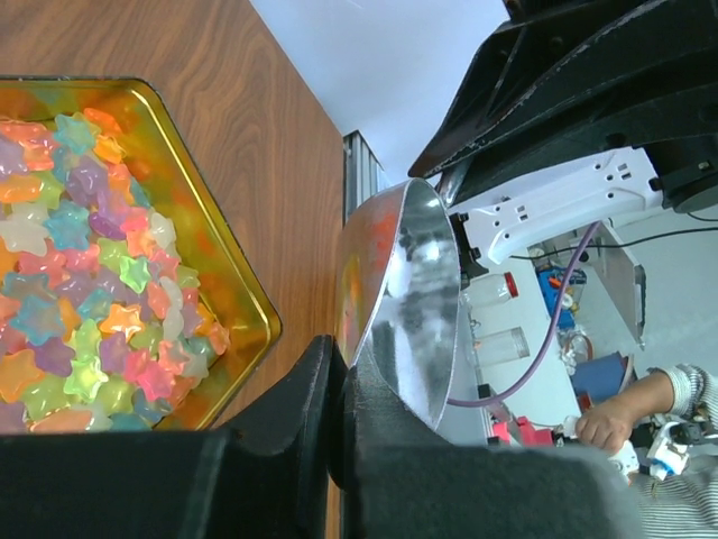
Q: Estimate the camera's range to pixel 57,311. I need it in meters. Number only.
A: 0.199
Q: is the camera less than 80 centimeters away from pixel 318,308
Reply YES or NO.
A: YES
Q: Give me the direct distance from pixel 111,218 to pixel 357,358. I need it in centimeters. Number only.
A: 19.4
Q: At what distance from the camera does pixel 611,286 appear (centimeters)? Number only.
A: 87.8
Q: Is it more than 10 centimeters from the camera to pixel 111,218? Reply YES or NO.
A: YES
